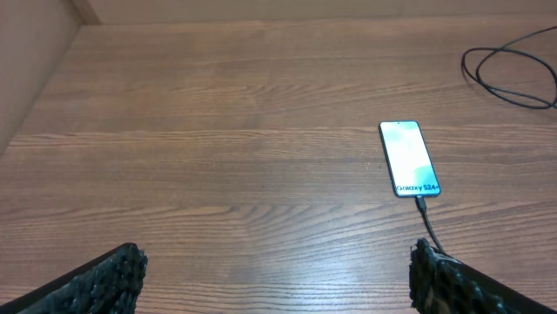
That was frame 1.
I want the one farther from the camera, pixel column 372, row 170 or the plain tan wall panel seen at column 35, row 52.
The plain tan wall panel seen at column 35, row 52
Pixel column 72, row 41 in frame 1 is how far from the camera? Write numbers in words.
Seventy-four centimetres
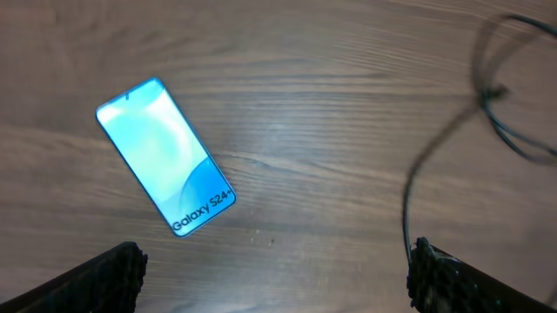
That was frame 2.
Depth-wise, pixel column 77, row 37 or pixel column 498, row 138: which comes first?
Pixel column 77, row 37
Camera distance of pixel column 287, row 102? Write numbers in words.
Thirty-three centimetres
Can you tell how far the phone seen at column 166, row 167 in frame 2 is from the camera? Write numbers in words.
Twenty-nine centimetres
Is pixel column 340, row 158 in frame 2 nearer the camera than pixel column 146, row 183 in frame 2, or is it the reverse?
Pixel column 146, row 183 in frame 2
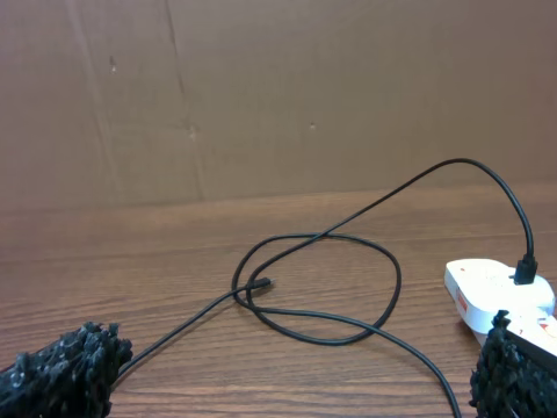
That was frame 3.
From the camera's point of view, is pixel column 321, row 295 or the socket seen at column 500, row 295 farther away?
Pixel column 321, row 295
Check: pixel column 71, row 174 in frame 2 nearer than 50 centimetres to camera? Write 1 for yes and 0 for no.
1
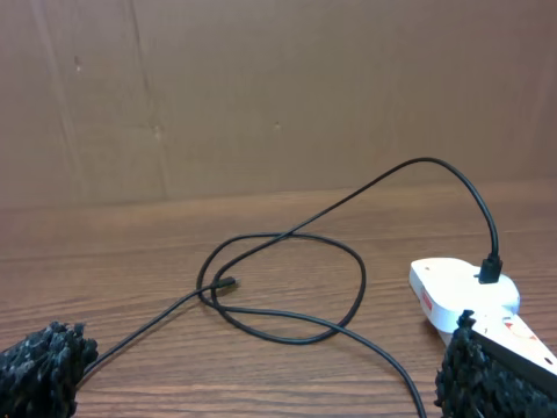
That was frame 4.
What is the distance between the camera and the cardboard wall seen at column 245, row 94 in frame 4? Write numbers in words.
Fifty-seven centimetres
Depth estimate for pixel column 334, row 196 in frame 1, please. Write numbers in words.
Forty-eight centimetres
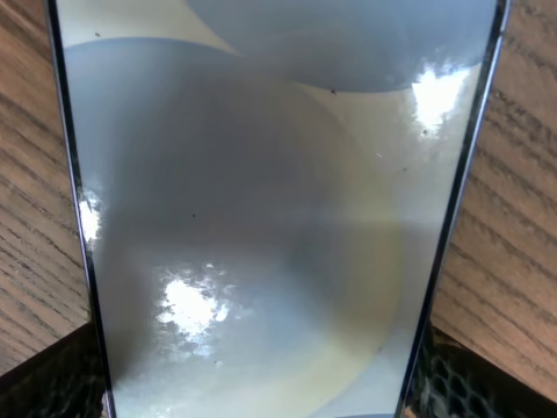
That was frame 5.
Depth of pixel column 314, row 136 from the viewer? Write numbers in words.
Seven centimetres
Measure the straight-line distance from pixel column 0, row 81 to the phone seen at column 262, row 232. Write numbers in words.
Six centimetres
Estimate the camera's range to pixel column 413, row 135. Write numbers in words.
Seven centimetres
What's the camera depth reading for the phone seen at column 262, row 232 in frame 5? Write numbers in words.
Eight centimetres
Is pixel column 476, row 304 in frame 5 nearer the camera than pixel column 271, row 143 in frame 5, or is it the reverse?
Pixel column 271, row 143 in frame 5
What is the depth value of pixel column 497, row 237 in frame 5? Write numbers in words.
Nine centimetres
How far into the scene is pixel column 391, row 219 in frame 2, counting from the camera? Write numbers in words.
Thirty-four centimetres
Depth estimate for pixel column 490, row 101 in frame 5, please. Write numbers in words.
Eight centimetres
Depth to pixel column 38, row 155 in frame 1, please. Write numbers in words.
Fifty-five centimetres
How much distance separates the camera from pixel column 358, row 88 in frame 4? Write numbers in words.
Fifty-seven centimetres
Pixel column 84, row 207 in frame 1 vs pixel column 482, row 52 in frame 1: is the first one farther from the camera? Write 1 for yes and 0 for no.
0
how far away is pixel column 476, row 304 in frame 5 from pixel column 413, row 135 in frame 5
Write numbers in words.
Six centimetres
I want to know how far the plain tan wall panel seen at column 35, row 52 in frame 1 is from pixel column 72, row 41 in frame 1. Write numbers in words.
Twelve centimetres
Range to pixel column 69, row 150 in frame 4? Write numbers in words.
Sixty centimetres
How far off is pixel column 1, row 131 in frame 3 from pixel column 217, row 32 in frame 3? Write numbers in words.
Thirty-nine centimetres
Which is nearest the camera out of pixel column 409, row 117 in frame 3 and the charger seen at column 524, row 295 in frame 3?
The charger seen at column 524, row 295 in frame 3
